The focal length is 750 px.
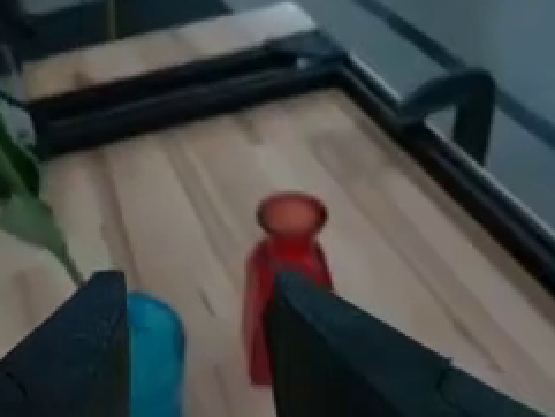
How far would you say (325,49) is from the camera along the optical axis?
0.715 metres

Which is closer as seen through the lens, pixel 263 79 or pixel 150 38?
pixel 263 79

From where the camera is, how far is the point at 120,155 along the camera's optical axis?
2.042 ft

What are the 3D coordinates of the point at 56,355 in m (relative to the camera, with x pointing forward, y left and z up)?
(0.074, 0.022, -0.015)

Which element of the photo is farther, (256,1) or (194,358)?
(256,1)

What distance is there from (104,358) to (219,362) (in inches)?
15.52

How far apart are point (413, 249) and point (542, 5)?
92.06 inches

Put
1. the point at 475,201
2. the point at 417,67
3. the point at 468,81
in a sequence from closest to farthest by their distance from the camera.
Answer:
1. the point at 475,201
2. the point at 468,81
3. the point at 417,67

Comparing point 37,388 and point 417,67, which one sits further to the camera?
point 417,67

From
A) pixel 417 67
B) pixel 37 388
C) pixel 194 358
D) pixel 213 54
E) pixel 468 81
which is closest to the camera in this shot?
pixel 37 388

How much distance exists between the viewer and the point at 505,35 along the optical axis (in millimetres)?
2490

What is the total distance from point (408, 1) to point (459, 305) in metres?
2.349

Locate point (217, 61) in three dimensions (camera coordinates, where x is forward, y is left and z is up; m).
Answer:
(0.707, 0.059, 0.140)

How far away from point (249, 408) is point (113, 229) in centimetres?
18.5

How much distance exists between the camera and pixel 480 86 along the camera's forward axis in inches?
24.97

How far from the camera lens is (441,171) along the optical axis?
59.0 cm

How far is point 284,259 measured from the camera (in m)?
0.411

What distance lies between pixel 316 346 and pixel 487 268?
1.505 feet

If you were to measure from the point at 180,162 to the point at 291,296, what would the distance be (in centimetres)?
52.6

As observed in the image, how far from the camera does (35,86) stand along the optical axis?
2.275ft

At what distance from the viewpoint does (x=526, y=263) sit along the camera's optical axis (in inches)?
20.57

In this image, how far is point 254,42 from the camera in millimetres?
742

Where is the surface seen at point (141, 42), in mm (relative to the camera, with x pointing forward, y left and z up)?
(757, 141, 172)
